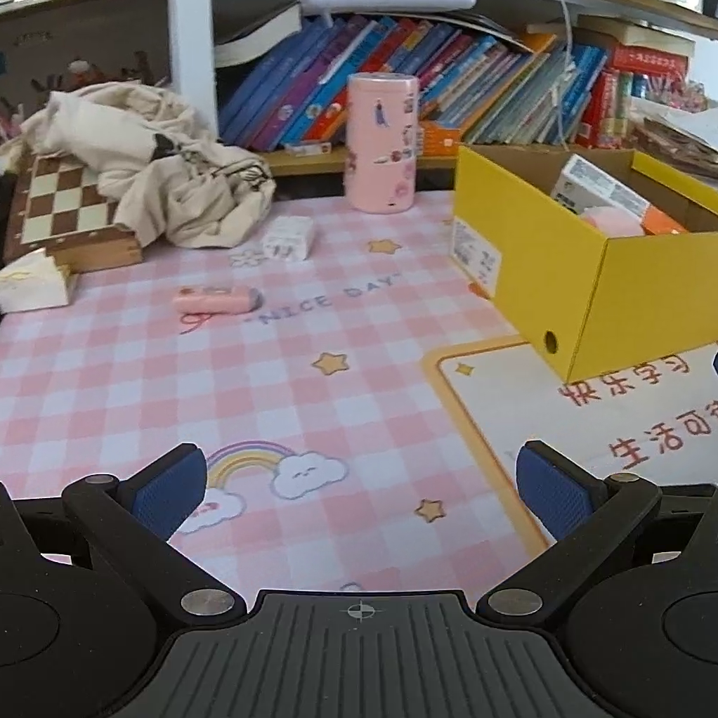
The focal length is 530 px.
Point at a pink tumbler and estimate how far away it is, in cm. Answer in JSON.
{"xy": [383, 127], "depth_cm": 55.7}
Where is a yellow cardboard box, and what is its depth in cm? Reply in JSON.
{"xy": [598, 304], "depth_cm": 32.5}
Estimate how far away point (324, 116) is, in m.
0.68
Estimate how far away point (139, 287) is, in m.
0.46
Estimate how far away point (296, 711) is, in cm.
4.3
